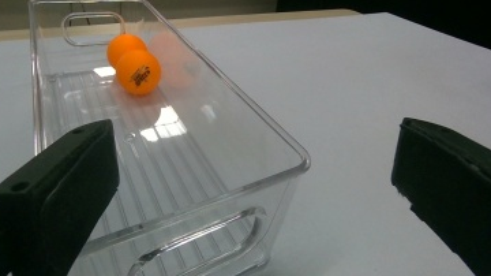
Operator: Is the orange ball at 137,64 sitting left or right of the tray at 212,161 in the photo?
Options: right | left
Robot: left
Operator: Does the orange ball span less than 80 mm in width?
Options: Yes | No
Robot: Yes
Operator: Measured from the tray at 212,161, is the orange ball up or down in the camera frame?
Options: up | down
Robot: up
